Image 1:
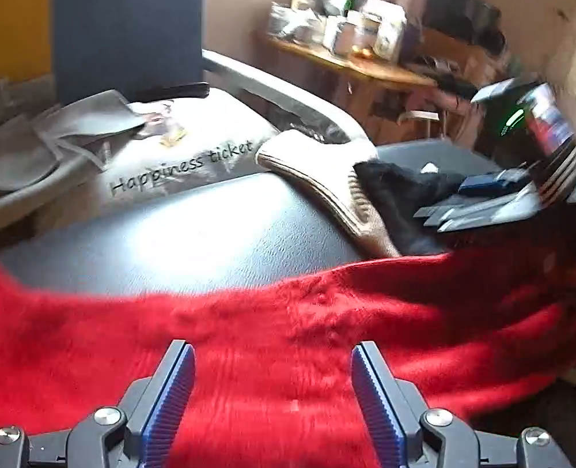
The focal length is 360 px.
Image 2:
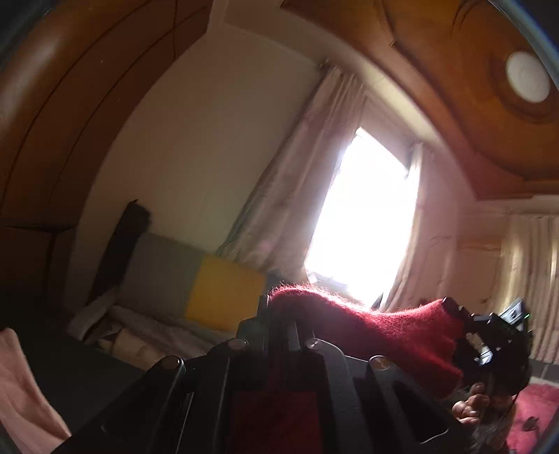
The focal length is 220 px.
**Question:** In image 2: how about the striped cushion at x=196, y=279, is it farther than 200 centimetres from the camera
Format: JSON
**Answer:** {"answer": false}

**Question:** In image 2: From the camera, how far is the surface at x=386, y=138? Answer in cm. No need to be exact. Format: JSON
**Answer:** {"answer_cm": 175}

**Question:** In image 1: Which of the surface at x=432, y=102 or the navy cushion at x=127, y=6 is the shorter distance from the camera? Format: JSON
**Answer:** {"answer": "navy cushion at x=127, y=6"}

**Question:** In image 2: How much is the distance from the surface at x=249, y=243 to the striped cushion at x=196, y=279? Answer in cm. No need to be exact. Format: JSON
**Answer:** {"answer_cm": 39}

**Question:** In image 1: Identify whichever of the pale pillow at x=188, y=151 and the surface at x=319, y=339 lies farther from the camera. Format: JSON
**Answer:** {"answer": "pale pillow at x=188, y=151"}

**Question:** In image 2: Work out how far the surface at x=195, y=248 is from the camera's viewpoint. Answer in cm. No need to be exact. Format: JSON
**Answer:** {"answer_cm": 123}

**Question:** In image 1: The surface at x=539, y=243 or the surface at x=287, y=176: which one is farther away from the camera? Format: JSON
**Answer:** {"answer": "surface at x=287, y=176"}

